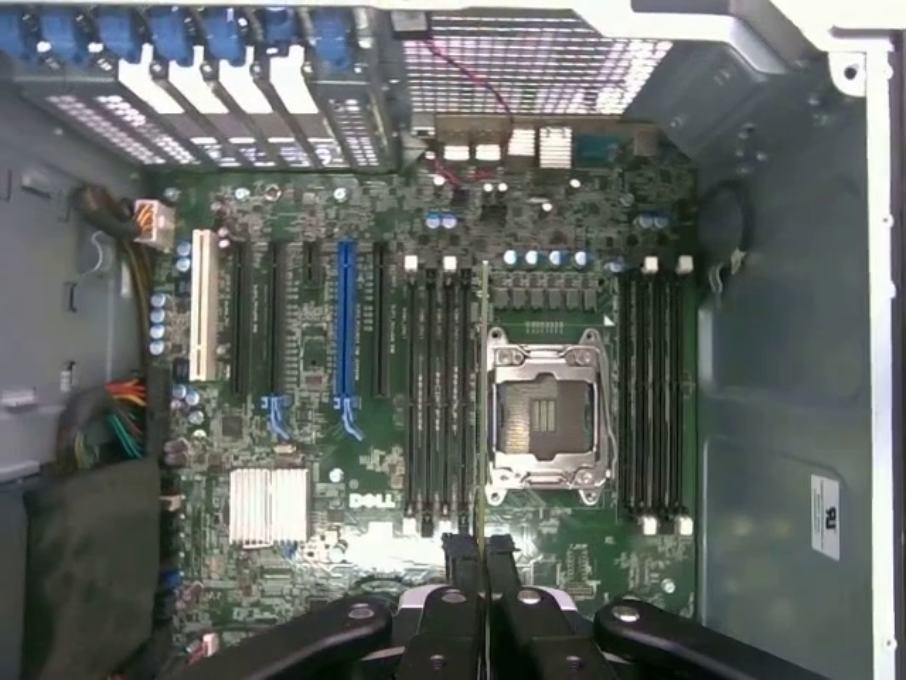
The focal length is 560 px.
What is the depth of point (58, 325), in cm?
26.1
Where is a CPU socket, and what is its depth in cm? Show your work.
Pixel: (548, 421)
Edges: (549, 344), (549, 488)
Size in the image = 488 − 344 = 144 px
Real size ≈ 8.3 cm
Depth = focal length × real size / size in the image = 560 × 8.3 / 144 = 32.3 cm
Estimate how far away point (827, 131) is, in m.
0.208
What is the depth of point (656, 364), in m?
0.327
